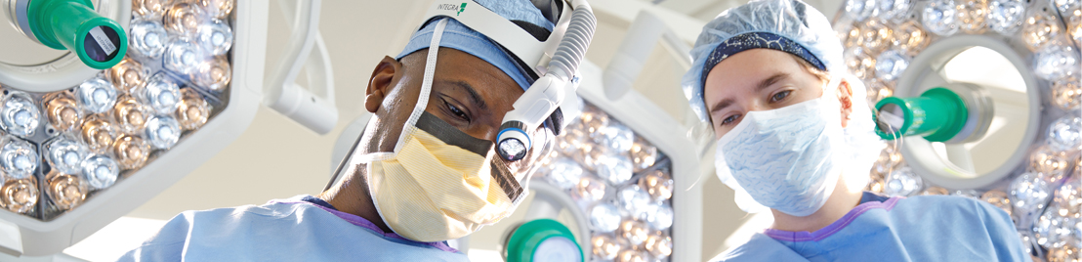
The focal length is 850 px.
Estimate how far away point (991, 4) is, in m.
0.995
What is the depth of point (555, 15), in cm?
84.8
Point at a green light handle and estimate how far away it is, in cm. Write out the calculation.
Location: (921, 116)
Edge pixels: (872, 118), (968, 111)
Apparent size = √((968 − 872)² + (118 − 111)²) = 96 px
True size ≈ 11.7 cm
Depth = focal length × true size / apparent size = 850 × 11.7 / 96 = 103.6 cm
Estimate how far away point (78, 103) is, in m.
0.894
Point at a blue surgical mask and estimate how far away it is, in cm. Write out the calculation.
Location: (783, 157)
Edge pixels: (725, 183), (842, 131)
Apparent size = √((842 − 725)² + (183 − 131)²) = 128 px
True size ≈ 12.6 cm
Depth = focal length × true size / apparent size = 850 × 12.6 / 128 = 83.7 cm
